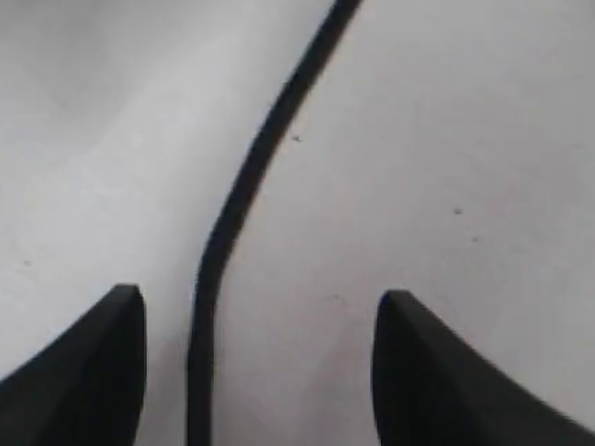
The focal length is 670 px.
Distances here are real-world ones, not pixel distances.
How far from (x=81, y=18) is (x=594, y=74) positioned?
0.155m

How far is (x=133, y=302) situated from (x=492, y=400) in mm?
57

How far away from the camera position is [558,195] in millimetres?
206

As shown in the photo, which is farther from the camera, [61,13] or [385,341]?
[61,13]

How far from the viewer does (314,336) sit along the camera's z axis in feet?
0.633

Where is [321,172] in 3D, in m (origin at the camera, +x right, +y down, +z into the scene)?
(0.007, -0.015, 0.198)

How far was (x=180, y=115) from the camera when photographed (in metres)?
0.194

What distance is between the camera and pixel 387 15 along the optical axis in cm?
20.5

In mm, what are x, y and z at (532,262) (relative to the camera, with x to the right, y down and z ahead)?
(67, 11, 203)

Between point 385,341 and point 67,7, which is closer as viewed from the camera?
point 385,341

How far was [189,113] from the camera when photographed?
19.4 cm

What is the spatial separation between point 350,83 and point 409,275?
0.059 metres

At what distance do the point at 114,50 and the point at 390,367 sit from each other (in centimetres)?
12.9

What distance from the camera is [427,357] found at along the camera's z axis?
0.095 meters

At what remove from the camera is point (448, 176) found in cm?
20.3

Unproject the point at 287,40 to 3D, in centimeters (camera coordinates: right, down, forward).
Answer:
(-0.3, -5.5, 20.0)

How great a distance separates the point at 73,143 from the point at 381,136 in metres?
0.090

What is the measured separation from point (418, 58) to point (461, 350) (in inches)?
4.98

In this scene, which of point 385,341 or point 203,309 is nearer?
point 385,341

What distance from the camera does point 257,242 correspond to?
193mm

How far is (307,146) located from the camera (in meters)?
0.198
